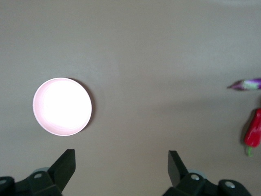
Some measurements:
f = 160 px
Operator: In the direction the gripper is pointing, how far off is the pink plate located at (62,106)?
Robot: 38.0 cm
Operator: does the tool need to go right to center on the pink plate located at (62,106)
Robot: no
